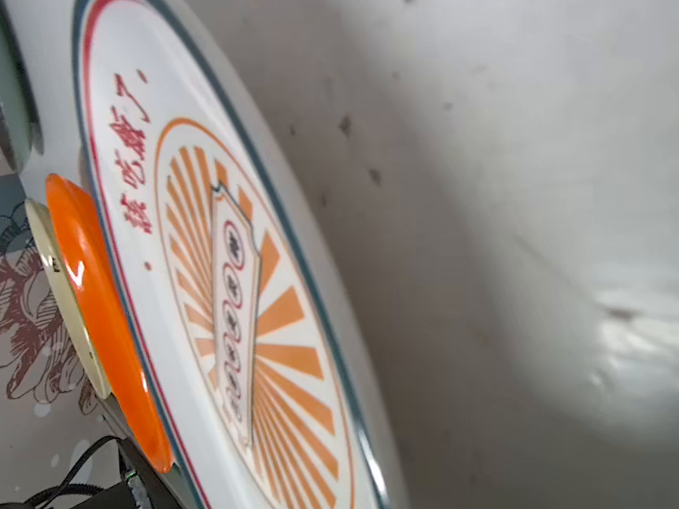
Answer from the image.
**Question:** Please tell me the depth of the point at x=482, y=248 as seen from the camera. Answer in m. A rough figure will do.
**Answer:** About 0.07 m.

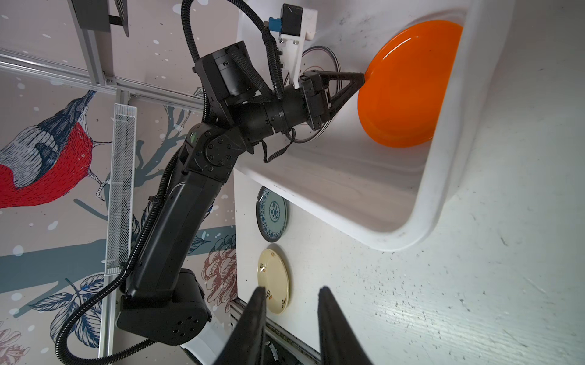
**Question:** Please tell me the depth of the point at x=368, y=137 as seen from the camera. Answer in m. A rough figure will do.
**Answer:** About 0.34 m.

